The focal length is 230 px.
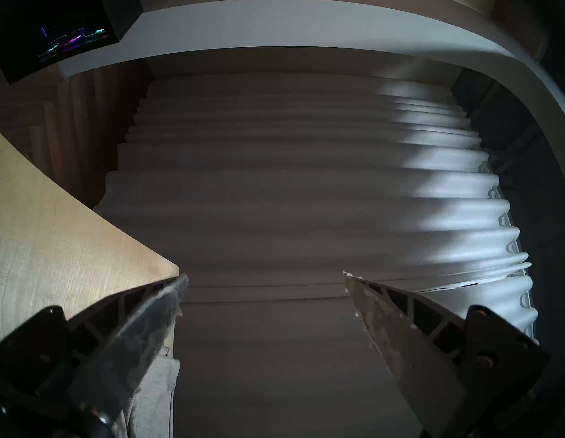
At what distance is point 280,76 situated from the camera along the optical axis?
5.941 ft

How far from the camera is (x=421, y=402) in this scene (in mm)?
59

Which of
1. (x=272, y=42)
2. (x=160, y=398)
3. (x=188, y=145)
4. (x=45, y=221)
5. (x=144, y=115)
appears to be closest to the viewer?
(x=45, y=221)

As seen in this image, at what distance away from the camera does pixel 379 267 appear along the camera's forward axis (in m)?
1.21

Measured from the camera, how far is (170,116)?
156.5 centimetres

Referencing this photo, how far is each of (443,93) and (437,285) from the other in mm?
1872

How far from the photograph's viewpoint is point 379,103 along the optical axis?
1749 mm

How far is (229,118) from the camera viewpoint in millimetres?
1569

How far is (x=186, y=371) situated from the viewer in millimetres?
941

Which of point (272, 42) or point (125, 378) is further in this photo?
point (272, 42)

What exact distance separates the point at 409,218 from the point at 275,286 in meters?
0.88

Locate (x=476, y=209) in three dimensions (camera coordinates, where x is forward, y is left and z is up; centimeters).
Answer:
(141.9, -132.7, 6.2)

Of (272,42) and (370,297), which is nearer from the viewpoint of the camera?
(370,297)

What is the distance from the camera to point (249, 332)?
1.04m

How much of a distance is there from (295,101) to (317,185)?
753 millimetres

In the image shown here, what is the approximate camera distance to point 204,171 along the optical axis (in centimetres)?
134.3

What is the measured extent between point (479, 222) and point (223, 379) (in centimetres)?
181.5

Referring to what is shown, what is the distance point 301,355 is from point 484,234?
53.70 inches

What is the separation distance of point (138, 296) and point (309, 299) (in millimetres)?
1118

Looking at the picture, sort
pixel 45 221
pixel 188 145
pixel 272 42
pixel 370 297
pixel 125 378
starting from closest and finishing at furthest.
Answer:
pixel 125 378 → pixel 370 297 → pixel 45 221 → pixel 272 42 → pixel 188 145

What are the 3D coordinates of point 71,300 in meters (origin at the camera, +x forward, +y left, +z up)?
(0.244, 0.274, -0.107)

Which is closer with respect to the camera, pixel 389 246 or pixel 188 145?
pixel 389 246

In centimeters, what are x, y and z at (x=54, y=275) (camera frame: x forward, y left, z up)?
(22.0, 27.5, -6.9)
